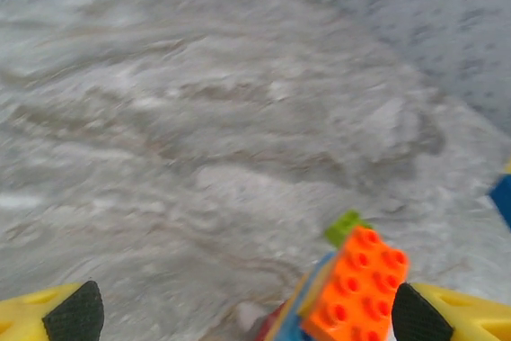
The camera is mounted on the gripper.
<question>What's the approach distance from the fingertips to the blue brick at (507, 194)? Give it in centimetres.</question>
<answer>11.1 cm more.</answer>
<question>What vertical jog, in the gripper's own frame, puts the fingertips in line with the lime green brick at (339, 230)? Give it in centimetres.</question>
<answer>It's 10.2 cm down.</answer>
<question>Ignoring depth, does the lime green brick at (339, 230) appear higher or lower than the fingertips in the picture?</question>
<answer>The lime green brick at (339, 230) is higher in the picture.</answer>
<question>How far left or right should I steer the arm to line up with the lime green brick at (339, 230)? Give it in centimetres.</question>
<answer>It comes to 8.0 cm right.</answer>
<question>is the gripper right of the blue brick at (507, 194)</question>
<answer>No.</answer>
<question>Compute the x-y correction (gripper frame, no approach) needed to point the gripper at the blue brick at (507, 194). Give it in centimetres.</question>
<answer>It's 15.4 cm right and 2.9 cm down.</answer>
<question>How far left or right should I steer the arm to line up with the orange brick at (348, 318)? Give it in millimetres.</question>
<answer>41 mm right, more or less.</answer>
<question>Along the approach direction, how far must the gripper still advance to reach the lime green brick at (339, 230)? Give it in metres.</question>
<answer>The lime green brick at (339, 230): 0.178 m.</answer>
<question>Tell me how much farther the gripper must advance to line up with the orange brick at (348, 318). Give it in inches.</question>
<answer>Approx. 1.3 in.</answer>
